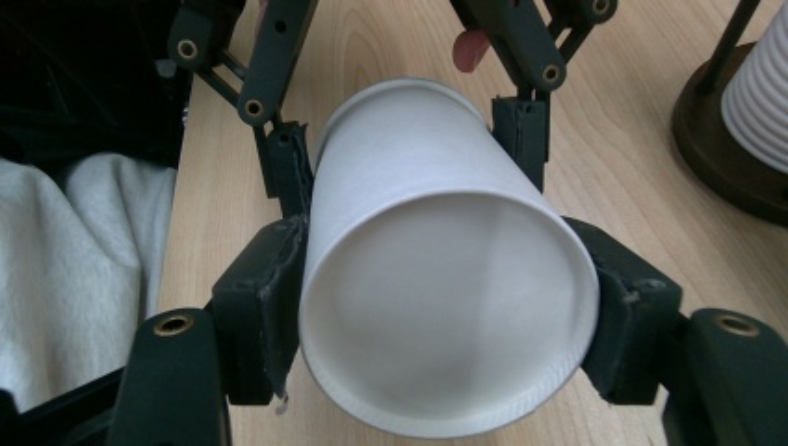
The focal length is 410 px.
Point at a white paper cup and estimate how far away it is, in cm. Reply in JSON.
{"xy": [446, 318], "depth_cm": 7.3}
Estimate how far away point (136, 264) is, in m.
0.228
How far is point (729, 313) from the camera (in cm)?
6.4
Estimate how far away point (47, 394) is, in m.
0.163
